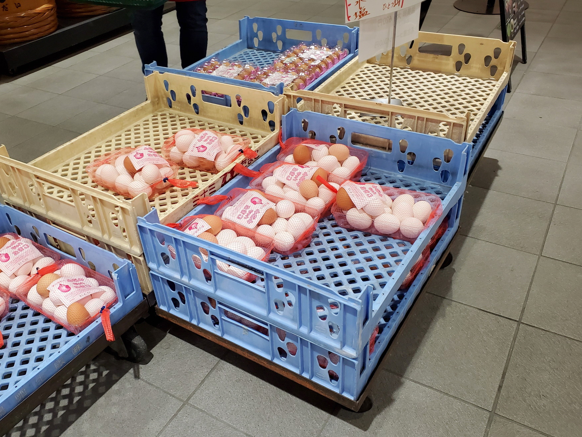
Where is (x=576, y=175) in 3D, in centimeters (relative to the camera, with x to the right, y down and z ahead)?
(149, -23, 274)

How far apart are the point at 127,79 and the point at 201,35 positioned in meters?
1.44

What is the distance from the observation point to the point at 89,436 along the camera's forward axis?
1.53m

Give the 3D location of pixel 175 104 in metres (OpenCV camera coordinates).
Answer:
(-0.55, -0.54, 2.44)

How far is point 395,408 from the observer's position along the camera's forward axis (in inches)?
62.8

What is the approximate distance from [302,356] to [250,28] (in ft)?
7.75

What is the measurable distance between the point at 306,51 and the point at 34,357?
2.13 meters

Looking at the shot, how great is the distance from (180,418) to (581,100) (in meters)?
3.34

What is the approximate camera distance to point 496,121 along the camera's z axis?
2.47m

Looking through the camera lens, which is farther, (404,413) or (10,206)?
(10,206)

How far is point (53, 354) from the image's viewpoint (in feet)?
4.76

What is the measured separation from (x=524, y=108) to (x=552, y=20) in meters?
2.36

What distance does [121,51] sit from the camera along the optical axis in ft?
15.9

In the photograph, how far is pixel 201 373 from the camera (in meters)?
1.72

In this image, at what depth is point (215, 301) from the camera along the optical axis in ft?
5.20

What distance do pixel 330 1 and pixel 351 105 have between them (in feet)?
15.6

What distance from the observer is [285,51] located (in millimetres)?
3130

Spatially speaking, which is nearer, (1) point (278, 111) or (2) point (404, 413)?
(2) point (404, 413)

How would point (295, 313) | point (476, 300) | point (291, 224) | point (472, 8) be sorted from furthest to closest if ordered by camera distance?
1. point (472, 8)
2. point (476, 300)
3. point (291, 224)
4. point (295, 313)

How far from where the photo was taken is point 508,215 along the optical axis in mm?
2455

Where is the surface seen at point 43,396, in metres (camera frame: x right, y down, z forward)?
(-0.68, 0.49, 1.40)

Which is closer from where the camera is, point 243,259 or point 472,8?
point 243,259

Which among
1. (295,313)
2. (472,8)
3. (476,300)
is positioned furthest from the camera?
(472,8)
